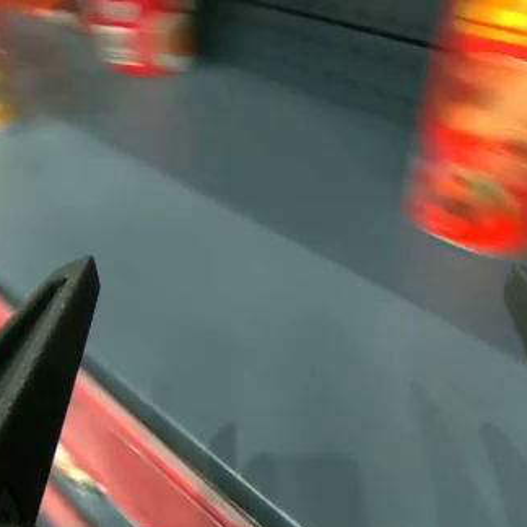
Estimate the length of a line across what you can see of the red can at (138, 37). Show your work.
Physical size ≈ 8.4 cm
Edge pixels: (95, 37), (192, 37)
Size in pixels = 192 - 95 = 97 px
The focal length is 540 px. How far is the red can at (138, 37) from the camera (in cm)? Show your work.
Depth = focal length * physical size / size in pixels = 540 * 8.4 / 97 = 46.8 cm
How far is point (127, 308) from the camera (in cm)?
27.8
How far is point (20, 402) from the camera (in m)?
0.087
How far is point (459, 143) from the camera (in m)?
0.286
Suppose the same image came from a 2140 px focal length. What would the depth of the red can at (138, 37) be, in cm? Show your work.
Depth = focal length * physical size / size in pixels = 2140 * 8.4 / 97 = 185.3 cm
